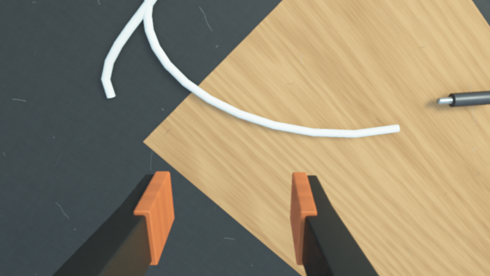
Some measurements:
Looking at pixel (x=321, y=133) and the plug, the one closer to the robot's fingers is pixel (x=321, y=133).
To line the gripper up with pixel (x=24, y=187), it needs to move 18.1 cm to the left.
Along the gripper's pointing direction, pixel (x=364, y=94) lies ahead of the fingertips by 14.4 cm.
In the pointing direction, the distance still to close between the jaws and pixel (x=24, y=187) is 13.3 cm.
